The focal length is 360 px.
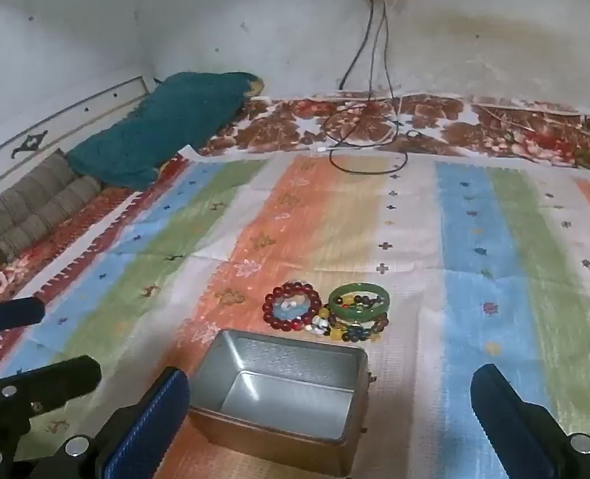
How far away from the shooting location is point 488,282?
0.405 meters

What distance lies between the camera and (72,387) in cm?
12.1

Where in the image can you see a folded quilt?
[30,212]

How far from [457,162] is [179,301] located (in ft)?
2.088

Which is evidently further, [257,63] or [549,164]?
[257,63]

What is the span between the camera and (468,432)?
0.829 feet

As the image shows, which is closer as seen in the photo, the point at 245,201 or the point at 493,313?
the point at 493,313

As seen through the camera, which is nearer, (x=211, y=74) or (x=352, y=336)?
(x=352, y=336)

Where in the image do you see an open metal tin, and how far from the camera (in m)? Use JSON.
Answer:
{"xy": [279, 406], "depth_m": 0.314}

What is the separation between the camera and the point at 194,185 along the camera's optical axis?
79.3cm

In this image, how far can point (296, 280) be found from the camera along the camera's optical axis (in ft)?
1.546

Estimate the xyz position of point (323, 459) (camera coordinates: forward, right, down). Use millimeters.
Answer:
(232, 18, 165)

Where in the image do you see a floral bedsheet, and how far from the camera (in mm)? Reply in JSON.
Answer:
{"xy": [511, 125], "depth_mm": 814}

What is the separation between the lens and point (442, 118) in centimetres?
89.4

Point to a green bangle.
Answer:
(359, 300)

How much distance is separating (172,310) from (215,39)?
1072mm

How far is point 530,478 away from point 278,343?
27.0 centimetres

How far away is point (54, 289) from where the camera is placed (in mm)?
530

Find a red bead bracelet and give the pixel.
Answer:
(292,306)

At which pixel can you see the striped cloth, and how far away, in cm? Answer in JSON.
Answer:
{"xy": [511, 302], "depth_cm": 37.4}

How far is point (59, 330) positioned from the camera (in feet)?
1.454

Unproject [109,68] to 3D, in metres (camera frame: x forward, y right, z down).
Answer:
(1.088, -0.702, -0.645)

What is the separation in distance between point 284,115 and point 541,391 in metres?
0.990
